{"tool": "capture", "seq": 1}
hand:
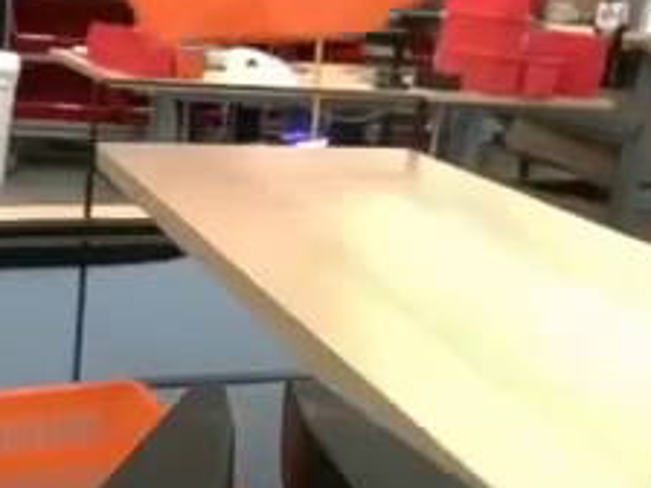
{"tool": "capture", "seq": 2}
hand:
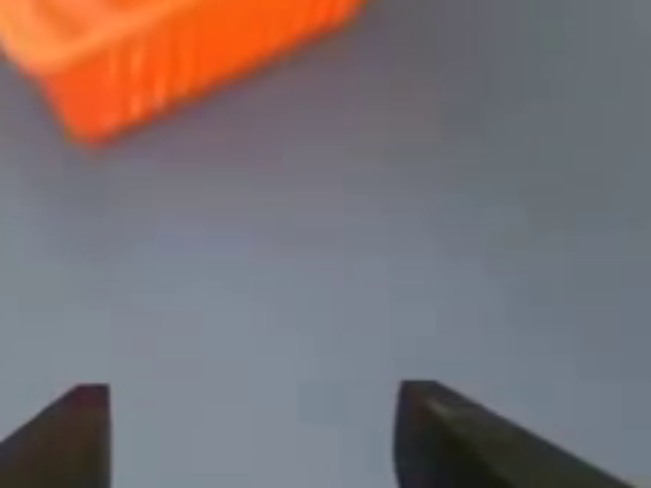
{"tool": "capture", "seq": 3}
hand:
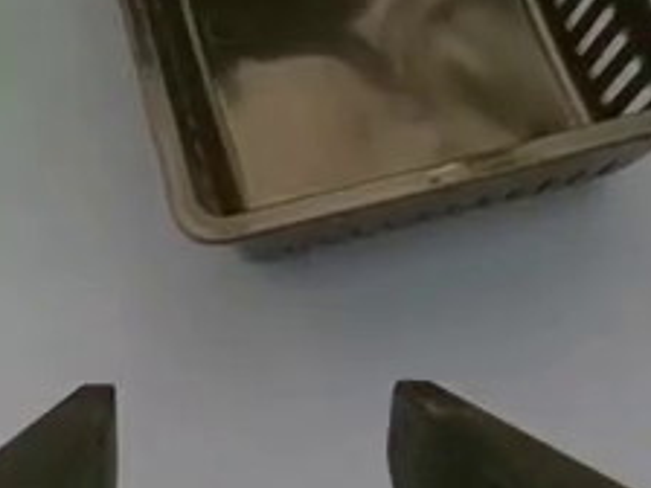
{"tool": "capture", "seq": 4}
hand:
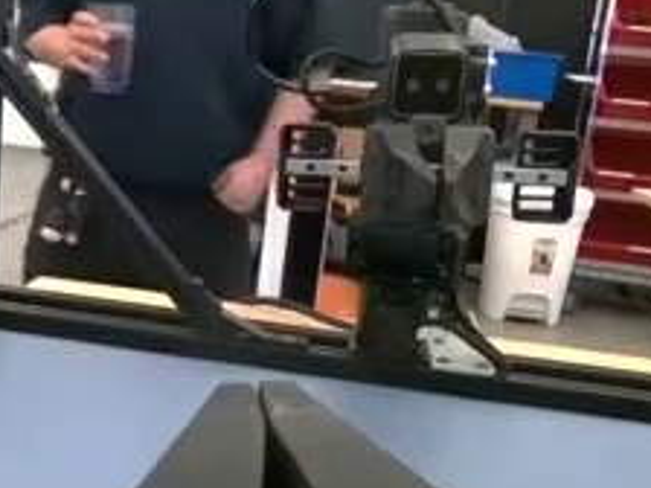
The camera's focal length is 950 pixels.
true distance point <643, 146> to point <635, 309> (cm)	63
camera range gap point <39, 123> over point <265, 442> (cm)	61
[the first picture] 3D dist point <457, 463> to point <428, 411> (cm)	2
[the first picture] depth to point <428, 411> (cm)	22
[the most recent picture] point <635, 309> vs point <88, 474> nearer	point <88, 474>
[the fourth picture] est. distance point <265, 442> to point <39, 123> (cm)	66
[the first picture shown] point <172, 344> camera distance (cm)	58
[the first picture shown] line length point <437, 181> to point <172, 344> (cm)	20
